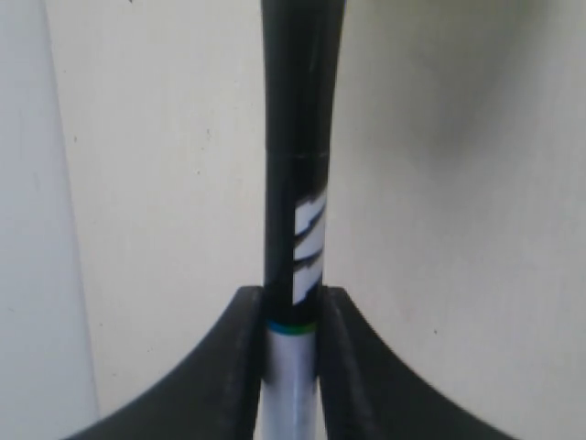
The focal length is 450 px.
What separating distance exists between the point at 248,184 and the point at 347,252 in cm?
5.2

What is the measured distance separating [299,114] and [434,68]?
73mm

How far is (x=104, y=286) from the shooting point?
271 mm

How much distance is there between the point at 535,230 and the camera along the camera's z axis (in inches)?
5.08

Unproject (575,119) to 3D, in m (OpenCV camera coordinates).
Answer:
(0.074, -0.021, 0.119)

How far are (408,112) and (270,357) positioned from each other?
0.086 m

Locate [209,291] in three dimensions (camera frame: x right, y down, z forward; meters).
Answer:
(-0.039, 0.044, 0.216)

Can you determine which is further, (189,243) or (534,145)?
(189,243)

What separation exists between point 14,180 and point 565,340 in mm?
264

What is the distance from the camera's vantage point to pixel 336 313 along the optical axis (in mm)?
99

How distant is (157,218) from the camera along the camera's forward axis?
229mm

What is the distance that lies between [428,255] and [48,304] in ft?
0.767

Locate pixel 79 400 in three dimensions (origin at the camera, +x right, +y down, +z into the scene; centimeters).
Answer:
(-14.0, 13.2, 30.1)

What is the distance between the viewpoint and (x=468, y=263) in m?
0.142

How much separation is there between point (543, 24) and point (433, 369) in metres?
0.111

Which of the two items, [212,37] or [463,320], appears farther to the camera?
[212,37]

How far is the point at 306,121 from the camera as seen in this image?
83 millimetres

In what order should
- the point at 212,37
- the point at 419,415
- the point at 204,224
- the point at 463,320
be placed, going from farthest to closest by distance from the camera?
the point at 204,224, the point at 212,37, the point at 463,320, the point at 419,415

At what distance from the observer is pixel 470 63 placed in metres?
0.131

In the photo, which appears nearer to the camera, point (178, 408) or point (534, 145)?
point (178, 408)

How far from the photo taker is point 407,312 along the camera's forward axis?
15.7 cm

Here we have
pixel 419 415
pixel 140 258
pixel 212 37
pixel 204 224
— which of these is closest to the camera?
pixel 419 415

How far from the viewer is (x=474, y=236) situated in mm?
139
